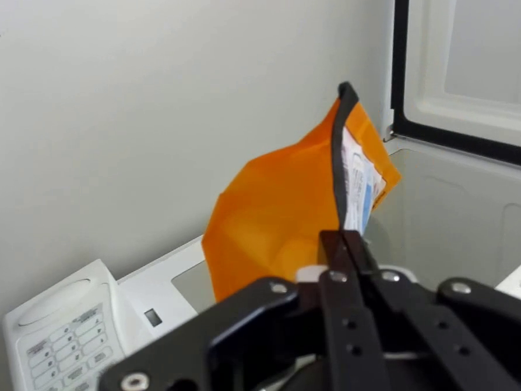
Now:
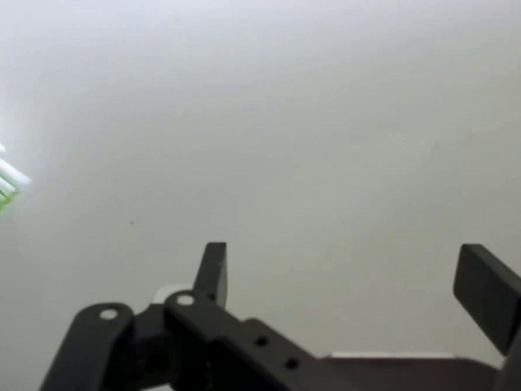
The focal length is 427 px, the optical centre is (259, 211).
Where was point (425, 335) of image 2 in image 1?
[272, 96]
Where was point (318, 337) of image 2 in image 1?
[191, 111]
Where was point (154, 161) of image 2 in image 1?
out of view
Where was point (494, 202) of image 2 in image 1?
out of view
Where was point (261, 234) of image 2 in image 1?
[116, 30]
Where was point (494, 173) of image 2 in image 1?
out of view
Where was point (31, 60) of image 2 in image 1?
out of view
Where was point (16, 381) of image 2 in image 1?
out of view
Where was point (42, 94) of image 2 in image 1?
out of view
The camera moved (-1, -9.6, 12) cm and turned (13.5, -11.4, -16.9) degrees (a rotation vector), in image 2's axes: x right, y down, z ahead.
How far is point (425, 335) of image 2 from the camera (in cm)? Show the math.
Same point in image 1: (272, 96)
Lens distortion: small
Corrected for the turn = (272, 96) rotated by (-13.5, 11.4, 16.9) degrees = (375, 217)
Shift in y = 217 - 335 = -118 px
Pixels from centre = 217 - 211 = 6 px
Depth = (focal length × move down - pixels from centre × move ahead) / shift = (427 × (-9.6) - 6 × 12) / (-118) = (-4099.2 - 72) / (-118) = -4171.2 / (-118) = 35.3 cm
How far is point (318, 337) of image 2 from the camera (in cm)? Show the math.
Same point in image 1: (191, 111)
Lens distortion: small
Corrected for the turn = (191, 111) rotated by (-13.5, 11.4, 16.9) degrees = (293, 210)
Shift in y = 210 - 337 = -127 px
Pixels from centre = 210 - 211 = -1 px
Depth = (focal length × move down - pixels from centre × move ahead) / shift = (427 × (-9.6) - (-1) × 12) / (-127) = (-4099.2 - (-12)) / (-127) = -4087.2 / (-127) = 32.2 cm
